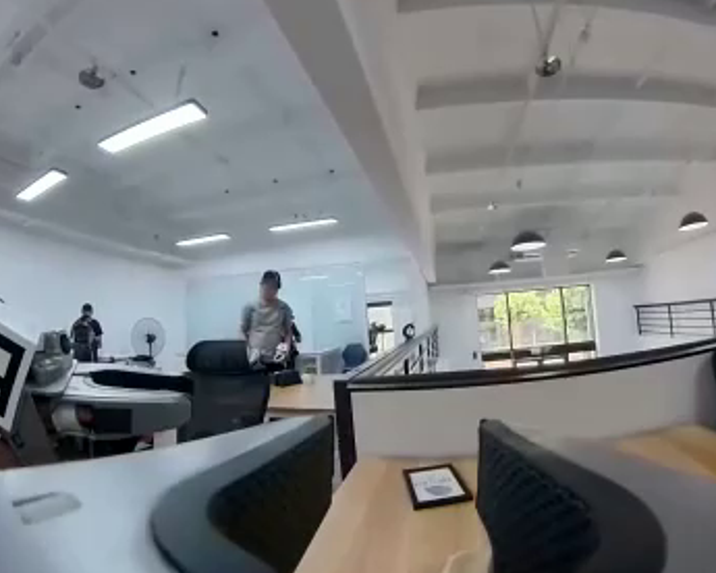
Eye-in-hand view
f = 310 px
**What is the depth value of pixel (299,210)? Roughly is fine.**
624 centimetres

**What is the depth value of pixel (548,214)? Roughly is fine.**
584 centimetres

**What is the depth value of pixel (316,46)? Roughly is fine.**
95 centimetres

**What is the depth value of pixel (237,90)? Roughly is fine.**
307 centimetres

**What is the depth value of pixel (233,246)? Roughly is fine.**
656 centimetres

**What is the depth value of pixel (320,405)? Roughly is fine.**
179 centimetres

